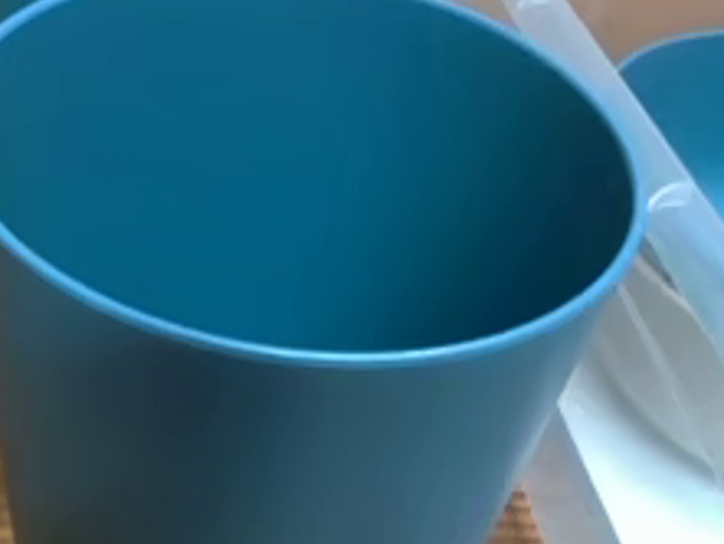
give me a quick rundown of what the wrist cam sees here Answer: A large blue cup-like container with an open top fills most of the view. To its right are some translucent and white plastic-looking pieces, with part of another blue item at the upper right edge. A bit of brown woven-looking surface shows at the bottom.
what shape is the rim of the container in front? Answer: round
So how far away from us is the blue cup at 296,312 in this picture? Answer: 21 centimeters
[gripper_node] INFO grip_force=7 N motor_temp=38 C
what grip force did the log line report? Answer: The log reported a grip force of 7 N.
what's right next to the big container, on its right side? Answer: translucent and white plastic-looking pieces
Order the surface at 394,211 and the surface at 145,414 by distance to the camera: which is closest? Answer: the surface at 145,414
